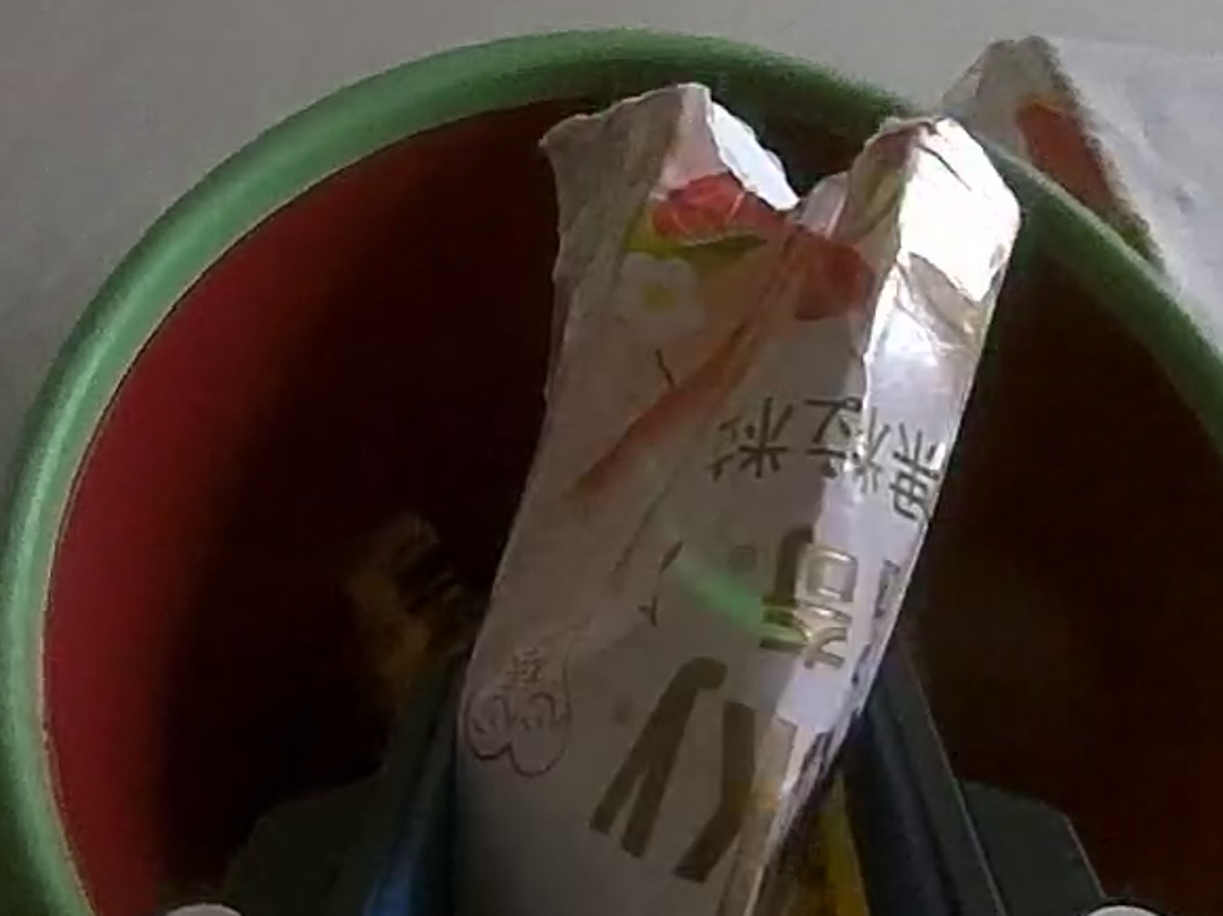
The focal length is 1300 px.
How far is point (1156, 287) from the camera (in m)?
0.251
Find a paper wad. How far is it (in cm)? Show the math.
Location: (760, 371)
Edges: (482, 622), (869, 681)
Apparent size = sqrt((869 - 482)^2 + (681 - 622)^2) = 391 px
True size: about 3.3 cm
Distance from the camera = focal length * true size / apparent size = 1300 * 3.3 / 391 = 11.0 cm
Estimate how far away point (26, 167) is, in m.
0.347
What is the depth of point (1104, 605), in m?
0.268
